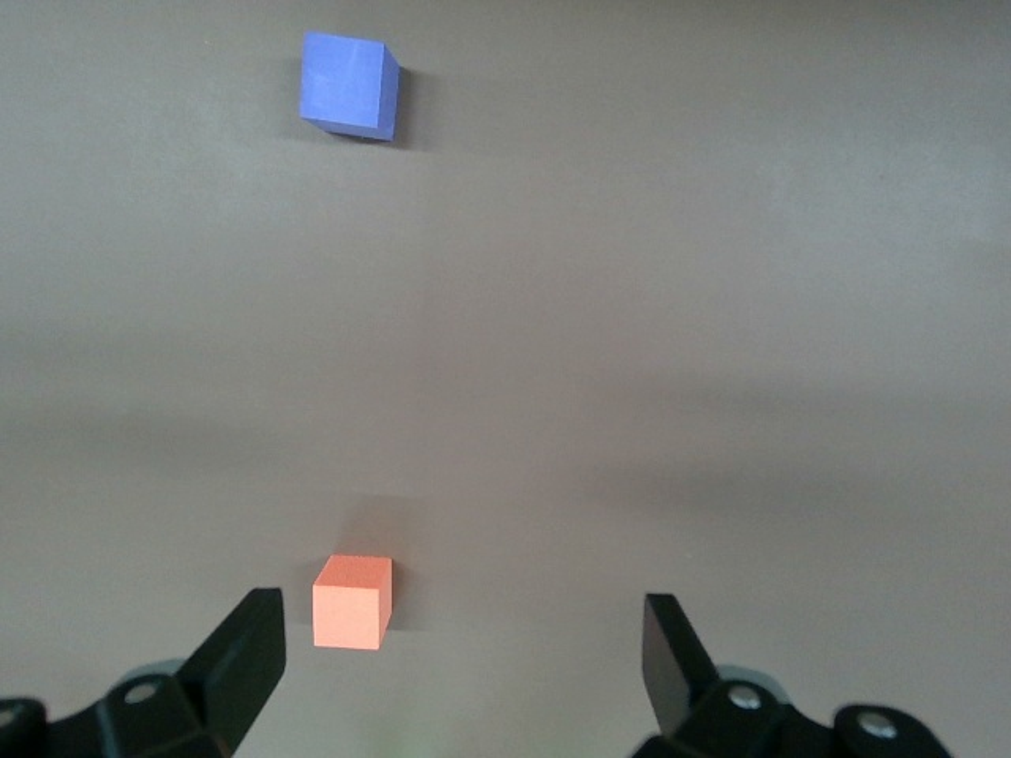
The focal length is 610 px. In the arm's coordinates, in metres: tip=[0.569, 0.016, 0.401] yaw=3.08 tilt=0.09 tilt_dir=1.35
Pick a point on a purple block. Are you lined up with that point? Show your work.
Purple block: at (348, 84)
Spot straight below the gripper: (499, 358)
Offset right in the image ≈ -0.108 m
Offset up in the image ≈ 0.220 m
Image right, in the arm's axes = (cos(yaw), sin(yaw)) = (cos(3.08), sin(3.08)) = (-0.998, 0.062)
Image up, in the arm's axes = (-sin(yaw), cos(yaw)) = (-0.062, -0.998)
Move = offset right × image right + offset up × image up = -0.108 × (-0.998, 0.062) + 0.220 × (-0.062, -0.998) = (0.094, -0.226) m
Goal = tip + move = (0.569, 0.016) + (0.094, -0.226) = (0.663, -0.210) m
Distance to move = √(0.094² + (-0.226)²) = 0.245 m
Lined up (within 0.02 m)? 0.245 ≥ 0.02, so no
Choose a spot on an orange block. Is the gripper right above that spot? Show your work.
Orange block: at (353, 602)
Spot straight below the gripper: (499, 358)
Offset right in the image ≈ -0.135 m
Offset up in the image ≈ -0.214 m
Image right, in the arm's axes = (cos(yaw), sin(yaw)) = (cos(3.08), sin(3.08)) = (-0.998, 0.062)
Image up, in the arm's axes = (-sin(yaw), cos(yaw)) = (-0.062, -0.998)
Move = offset right × image right + offset up × image up = -0.135 × (-0.998, 0.062) + (-0.214) × (-0.062, -0.998) = (0.148, 0.205) m
Goal = tip + move = (0.569, 0.016) + (0.148, 0.205) = (0.717, 0.221) m
Distance to move = √(0.148² + 0.205²) = 0.253 m
Lined up (within 0.02 m)? 0.253 ≥ 0.02, so no
